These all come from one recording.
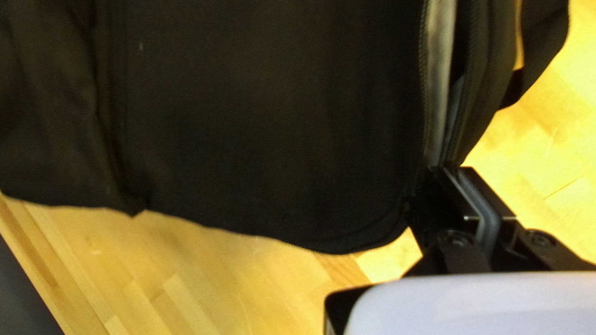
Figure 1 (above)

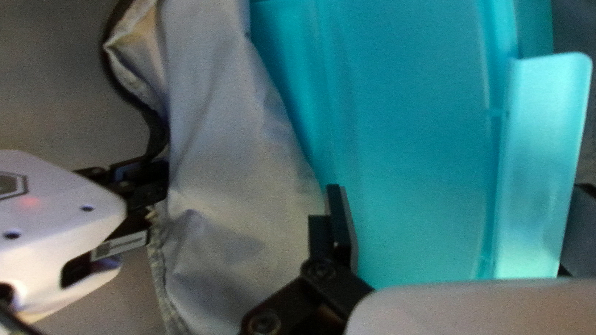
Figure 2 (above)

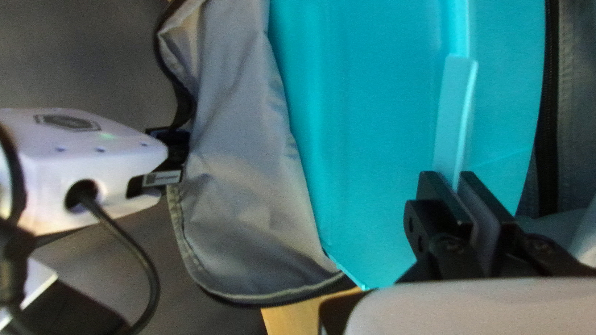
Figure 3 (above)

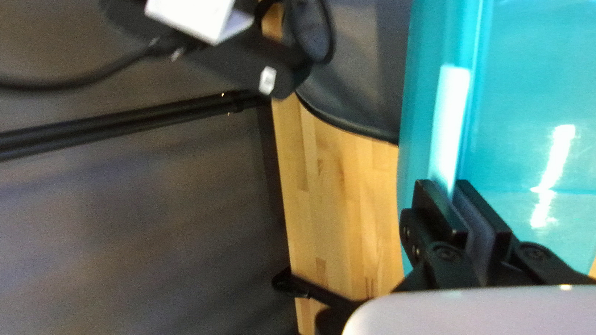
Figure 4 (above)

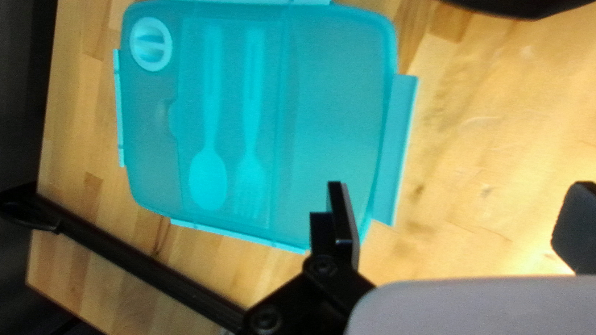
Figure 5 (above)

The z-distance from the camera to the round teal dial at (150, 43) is 29.0 centimeters.
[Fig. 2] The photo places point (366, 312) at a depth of 7.6 centimeters.
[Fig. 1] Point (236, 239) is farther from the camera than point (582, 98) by 11.3 centimeters.
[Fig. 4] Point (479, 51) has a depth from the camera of 13.0 centimeters.
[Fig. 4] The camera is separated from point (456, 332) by 7.0 centimeters.
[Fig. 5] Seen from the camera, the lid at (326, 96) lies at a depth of 26.0 centimeters.
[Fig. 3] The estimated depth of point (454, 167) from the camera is 14.2 centimeters.
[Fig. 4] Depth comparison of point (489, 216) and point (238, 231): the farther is point (238, 231).
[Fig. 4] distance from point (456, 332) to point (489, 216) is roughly 6.5 centimeters
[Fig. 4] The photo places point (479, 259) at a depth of 12.5 centimeters.
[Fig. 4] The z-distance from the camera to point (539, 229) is 16.8 centimeters.
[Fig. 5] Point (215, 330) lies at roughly 46.4 centimeters from the camera.
